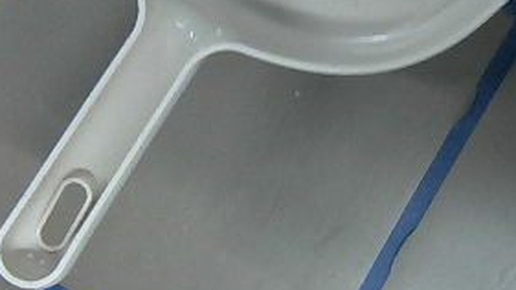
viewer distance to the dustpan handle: 34.9cm
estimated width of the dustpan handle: 3.1cm
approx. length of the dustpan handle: 13.0cm
